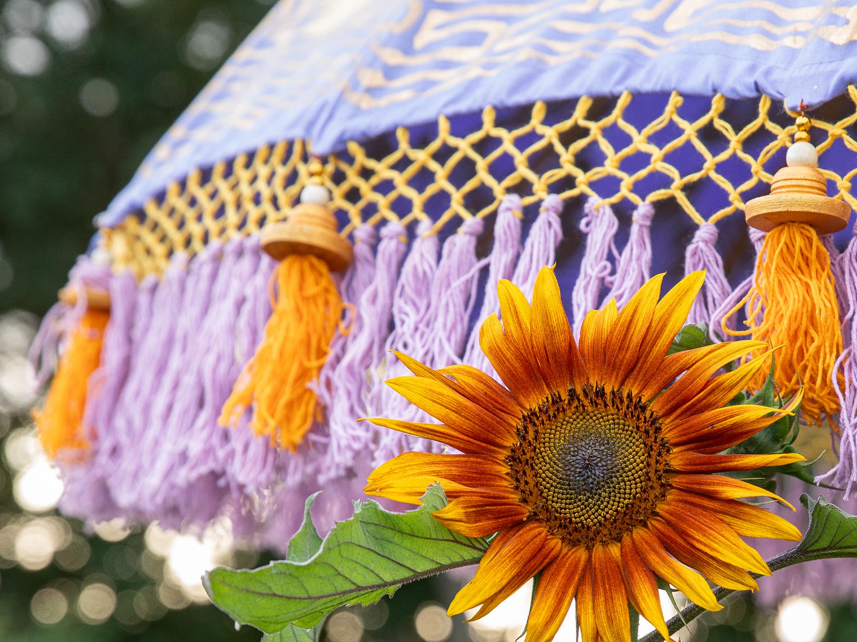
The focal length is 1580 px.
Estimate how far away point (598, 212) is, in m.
0.68
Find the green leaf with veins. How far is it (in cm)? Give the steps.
Position in the image: (346, 566)
Endpoints: (222, 608), (485, 542)
Apparent size = √((485 - 222)² + (608 - 542)²) = 271 px
True size ≈ 9.6 cm
Depth = focal length · true size / apparent size = 1580 · 9.6 / 271 = 56.0 cm
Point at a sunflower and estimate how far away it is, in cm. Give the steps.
Position in the image: (593, 464)
Endpoints: (388, 382), (797, 536)
Apparent size = √((797 - 388)² + (536 - 382)²) = 437 px
True size ≈ 15.7 cm
Depth = focal length · true size / apparent size = 1580 · 15.7 / 437 = 56.8 cm
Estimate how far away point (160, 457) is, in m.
0.80
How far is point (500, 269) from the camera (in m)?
0.69
